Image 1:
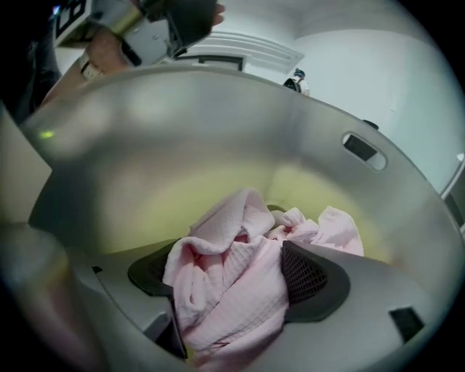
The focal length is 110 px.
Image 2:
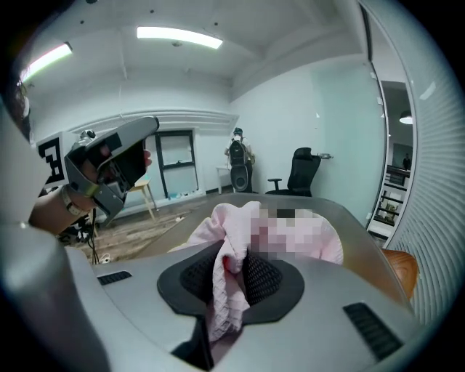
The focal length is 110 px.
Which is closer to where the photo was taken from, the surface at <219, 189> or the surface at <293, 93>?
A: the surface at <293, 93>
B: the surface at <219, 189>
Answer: A
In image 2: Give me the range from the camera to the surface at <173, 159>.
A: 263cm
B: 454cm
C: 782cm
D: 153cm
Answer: A
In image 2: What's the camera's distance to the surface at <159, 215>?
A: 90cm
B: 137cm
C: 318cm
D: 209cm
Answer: D
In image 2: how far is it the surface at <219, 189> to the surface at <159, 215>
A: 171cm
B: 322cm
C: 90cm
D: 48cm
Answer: A
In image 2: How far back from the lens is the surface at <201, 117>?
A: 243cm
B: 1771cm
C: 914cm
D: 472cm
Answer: A
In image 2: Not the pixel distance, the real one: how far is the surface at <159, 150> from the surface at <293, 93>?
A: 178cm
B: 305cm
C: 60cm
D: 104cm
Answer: B
